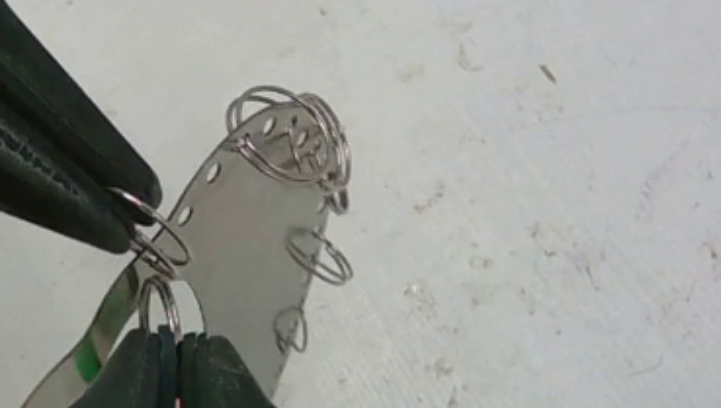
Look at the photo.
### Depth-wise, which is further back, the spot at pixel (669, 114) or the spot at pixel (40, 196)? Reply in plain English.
From the camera's viewpoint, the farther of the spot at pixel (669, 114) and the spot at pixel (40, 196) is the spot at pixel (669, 114).

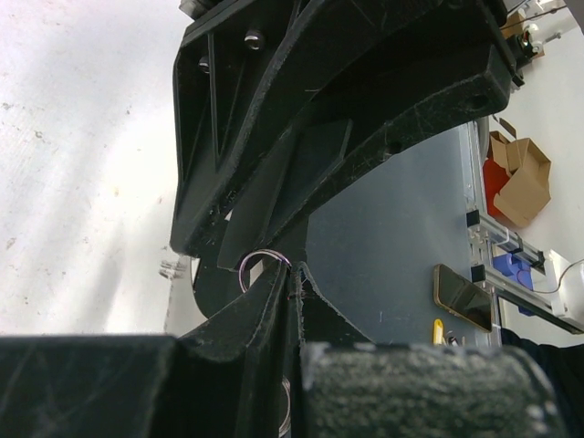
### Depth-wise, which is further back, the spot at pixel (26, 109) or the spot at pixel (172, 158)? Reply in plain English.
From the camera's viewpoint, the farther of the spot at pixel (26, 109) and the spot at pixel (172, 158) is the spot at pixel (172, 158).

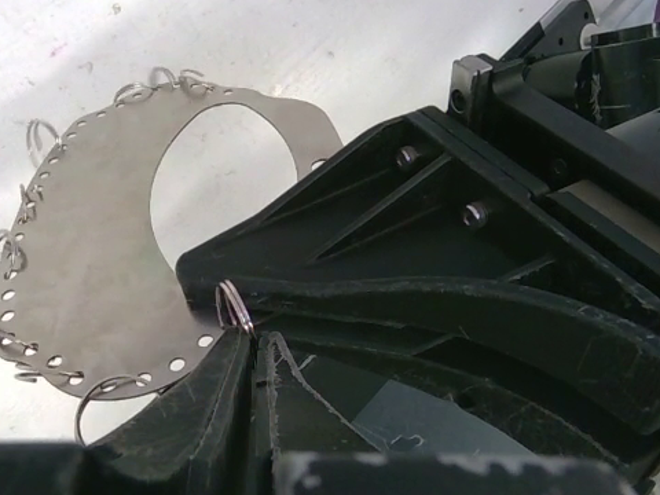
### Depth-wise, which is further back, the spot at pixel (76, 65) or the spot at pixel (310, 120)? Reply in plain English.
From the camera's viewpoint, the farther of the spot at pixel (76, 65) and the spot at pixel (310, 120) is the spot at pixel (310, 120).

